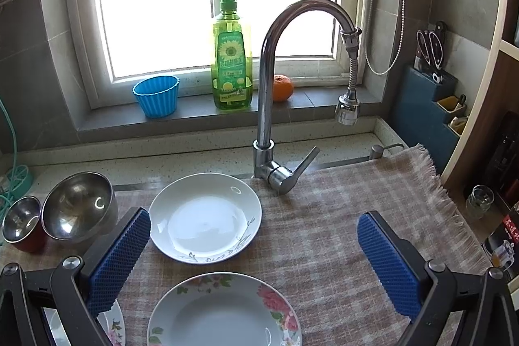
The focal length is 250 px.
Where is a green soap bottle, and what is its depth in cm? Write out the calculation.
Pixel: (231, 62)
Edges: (211, 45), (250, 45)
Apparent span = 250 - 211 = 39 px
Physical span ≈ 8.0 cm
Depth = focal length · physical span / apparent span = 250 · 8.0 / 39 = 51.3 cm
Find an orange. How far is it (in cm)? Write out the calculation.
Pixel: (283, 88)
Edges: (283, 75), (283, 101)
Apparent span = 101 - 75 = 26 px
Physical span ≈ 6.2 cm
Depth = focal length · physical span / apparent span = 250 · 6.2 / 26 = 59.6 cm
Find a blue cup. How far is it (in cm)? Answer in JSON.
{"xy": [152, 102], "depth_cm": 52.0}
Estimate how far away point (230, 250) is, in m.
0.34
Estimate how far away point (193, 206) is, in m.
0.42
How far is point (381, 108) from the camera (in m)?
0.62
